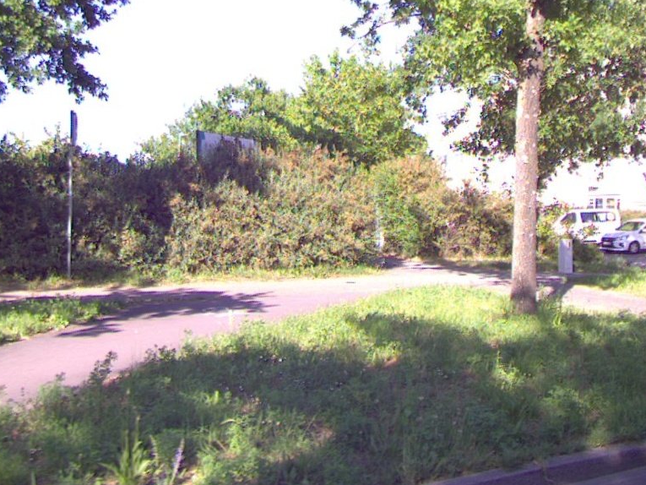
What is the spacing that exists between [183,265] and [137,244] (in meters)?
1.08

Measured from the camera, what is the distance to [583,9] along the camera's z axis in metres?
10.9

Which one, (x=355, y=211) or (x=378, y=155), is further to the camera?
(x=378, y=155)

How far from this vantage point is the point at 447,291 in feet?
40.5

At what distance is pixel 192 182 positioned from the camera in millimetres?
16843

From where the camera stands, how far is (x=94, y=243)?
1515 cm

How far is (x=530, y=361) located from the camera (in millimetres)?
7162

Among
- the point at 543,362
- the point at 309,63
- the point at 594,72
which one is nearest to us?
the point at 543,362

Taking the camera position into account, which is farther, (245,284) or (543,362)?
(245,284)

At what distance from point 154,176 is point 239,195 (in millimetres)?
1808

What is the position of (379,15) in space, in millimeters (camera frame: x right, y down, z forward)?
(966, -3733, 14212)

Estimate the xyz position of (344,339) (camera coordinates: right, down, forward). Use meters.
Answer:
(0.21, 0.90, 8.16)

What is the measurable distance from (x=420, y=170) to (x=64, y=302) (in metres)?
16.6

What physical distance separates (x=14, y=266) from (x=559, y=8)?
9740mm

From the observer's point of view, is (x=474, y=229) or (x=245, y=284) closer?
(x=245, y=284)

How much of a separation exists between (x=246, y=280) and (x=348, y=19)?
16.1 feet

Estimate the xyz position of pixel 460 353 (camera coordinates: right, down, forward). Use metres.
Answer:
(1.22, 0.95, 7.60)

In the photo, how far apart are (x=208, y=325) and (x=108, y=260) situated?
20.7 ft

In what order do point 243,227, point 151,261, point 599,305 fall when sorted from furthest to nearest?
point 243,227 > point 151,261 > point 599,305

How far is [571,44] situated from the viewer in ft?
35.8

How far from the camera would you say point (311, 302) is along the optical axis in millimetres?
11353

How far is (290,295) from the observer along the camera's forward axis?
12.8m

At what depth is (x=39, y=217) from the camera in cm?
1474
